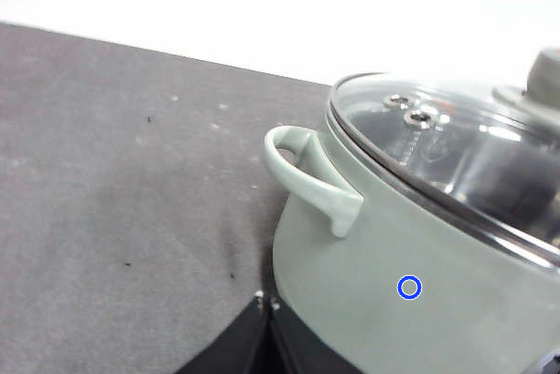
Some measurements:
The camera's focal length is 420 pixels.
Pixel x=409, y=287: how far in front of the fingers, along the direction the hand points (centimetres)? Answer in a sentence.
Along the gripper's pointing direction, pixel x=409, y=287 lies ahead of the fingertips by 5.4 centimeters.
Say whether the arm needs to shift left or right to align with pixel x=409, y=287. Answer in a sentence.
Pixel x=409, y=287 lies to the gripper's right.
